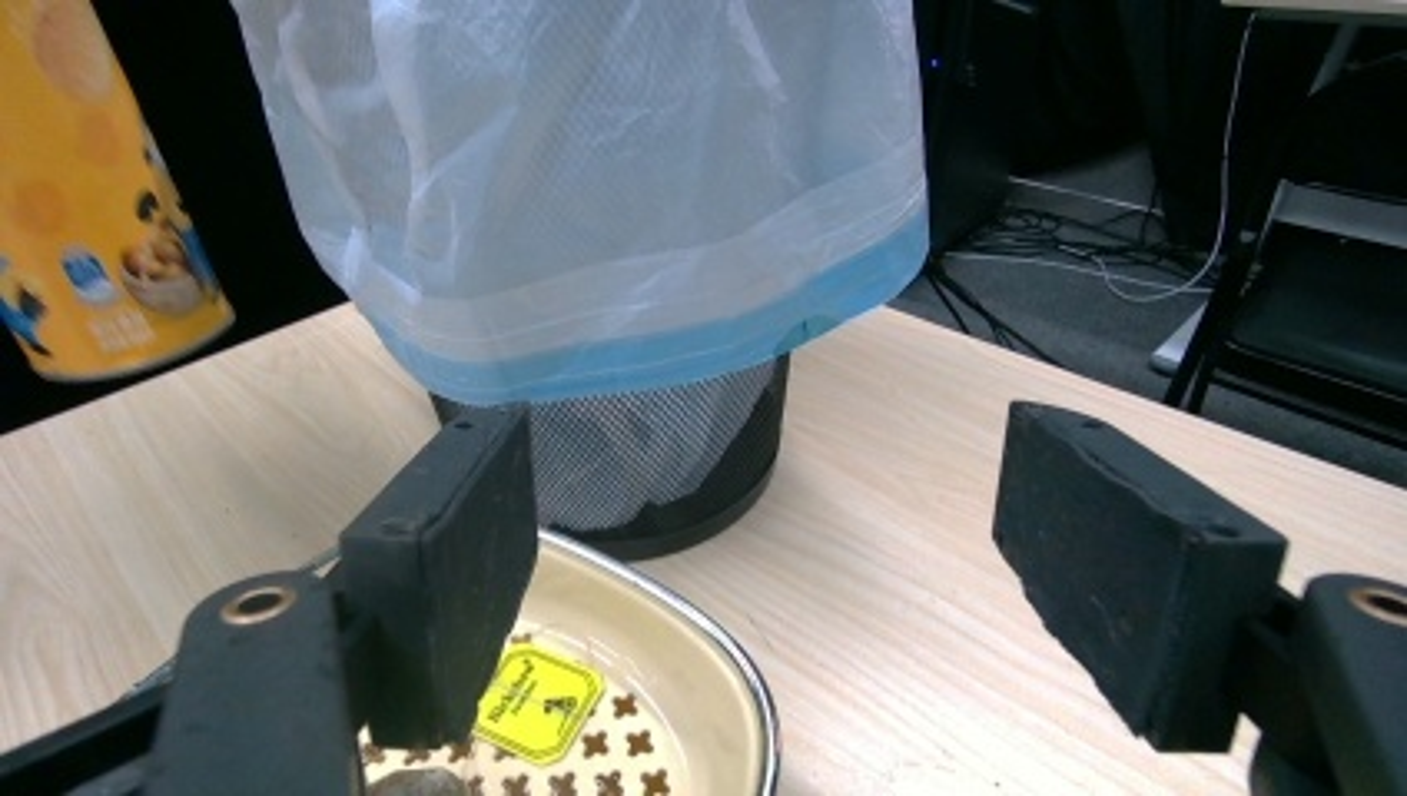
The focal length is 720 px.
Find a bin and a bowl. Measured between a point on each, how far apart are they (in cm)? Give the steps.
Bin: at (645, 250), depth ≈ 23.7 cm
Bowl: at (731, 661), depth ≈ 17.3 cm
Offset in the image plane ≈ 11.5 cm
Depth offset = 23.7 - 17.3 = 6.4 cm
Straight-line distance = sqrt(offset in the image plane^2 + depth offset^2) = sqrt(11.5^2 + 6.4^2) = 13.2 cm
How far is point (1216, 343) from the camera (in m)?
0.954
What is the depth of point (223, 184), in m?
0.920
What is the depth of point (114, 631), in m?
0.341
